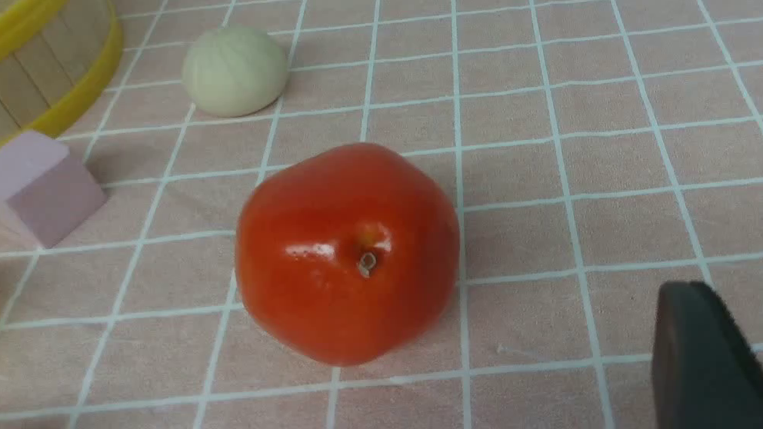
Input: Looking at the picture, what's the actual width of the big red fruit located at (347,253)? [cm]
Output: Something like 7.8 centimeters.
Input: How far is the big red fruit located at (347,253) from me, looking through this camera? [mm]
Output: The camera is 220 millimeters from the big red fruit located at (347,253).
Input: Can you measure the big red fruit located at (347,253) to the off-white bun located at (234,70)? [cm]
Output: Somewhere around 18.1 centimeters.
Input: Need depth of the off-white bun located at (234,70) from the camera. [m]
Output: It's roughly 0.361 meters from the lens.
